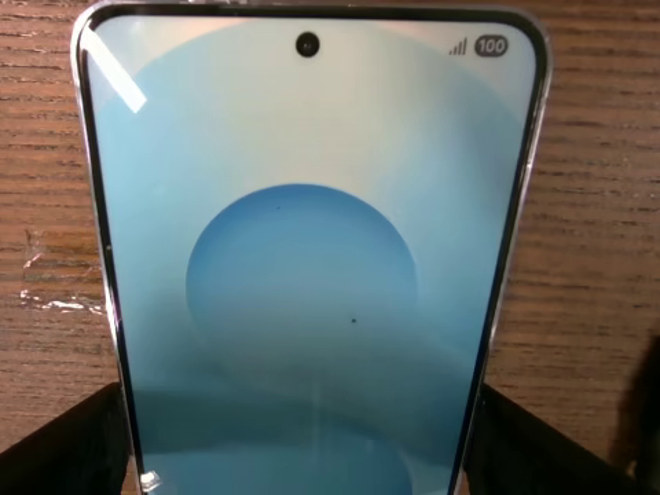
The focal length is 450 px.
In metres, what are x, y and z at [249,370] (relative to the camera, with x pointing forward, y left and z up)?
(0.083, 0.015, -0.023)

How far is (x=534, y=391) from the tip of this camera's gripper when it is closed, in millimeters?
52

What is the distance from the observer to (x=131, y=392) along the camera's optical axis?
8.3 cm

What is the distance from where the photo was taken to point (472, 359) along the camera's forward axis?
0.09 m

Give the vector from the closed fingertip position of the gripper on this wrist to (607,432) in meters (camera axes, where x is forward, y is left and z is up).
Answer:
(0.010, -0.070, -0.008)

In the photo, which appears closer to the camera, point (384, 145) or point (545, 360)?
point (384, 145)

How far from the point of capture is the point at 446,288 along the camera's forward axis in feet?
0.26

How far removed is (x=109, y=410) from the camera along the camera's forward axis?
8.1 centimetres

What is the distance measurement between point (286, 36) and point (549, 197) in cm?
5.4

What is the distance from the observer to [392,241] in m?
0.08

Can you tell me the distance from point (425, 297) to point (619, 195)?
0.133 feet

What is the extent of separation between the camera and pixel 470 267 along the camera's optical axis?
8.0 cm

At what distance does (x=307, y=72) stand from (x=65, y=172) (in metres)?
0.05

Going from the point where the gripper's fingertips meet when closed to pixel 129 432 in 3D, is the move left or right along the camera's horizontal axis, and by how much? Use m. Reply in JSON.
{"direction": "left", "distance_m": 0.033}

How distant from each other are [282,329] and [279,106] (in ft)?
0.13

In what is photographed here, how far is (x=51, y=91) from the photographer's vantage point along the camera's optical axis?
0.236ft

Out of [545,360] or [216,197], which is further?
[545,360]

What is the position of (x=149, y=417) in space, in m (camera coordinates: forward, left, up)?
(0.085, 0.036, -0.033)

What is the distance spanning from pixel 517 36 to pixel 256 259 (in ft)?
0.17

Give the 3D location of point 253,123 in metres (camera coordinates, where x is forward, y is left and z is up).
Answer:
(0.069, 0.012, 0.019)

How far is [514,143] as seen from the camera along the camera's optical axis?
7.3cm

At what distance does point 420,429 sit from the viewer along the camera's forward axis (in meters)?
0.09

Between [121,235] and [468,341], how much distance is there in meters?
0.07
